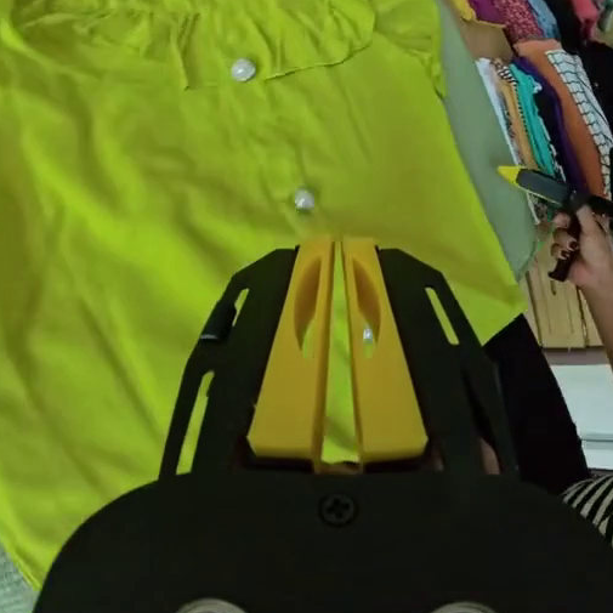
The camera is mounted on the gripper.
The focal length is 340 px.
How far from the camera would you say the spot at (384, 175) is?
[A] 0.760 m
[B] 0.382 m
[B]
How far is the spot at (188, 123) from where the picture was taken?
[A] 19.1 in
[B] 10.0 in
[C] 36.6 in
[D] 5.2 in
[B]
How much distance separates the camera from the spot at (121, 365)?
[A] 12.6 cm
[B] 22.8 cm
[B]
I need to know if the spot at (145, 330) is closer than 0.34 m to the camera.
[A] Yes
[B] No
[A]
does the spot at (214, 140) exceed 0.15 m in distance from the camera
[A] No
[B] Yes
[B]
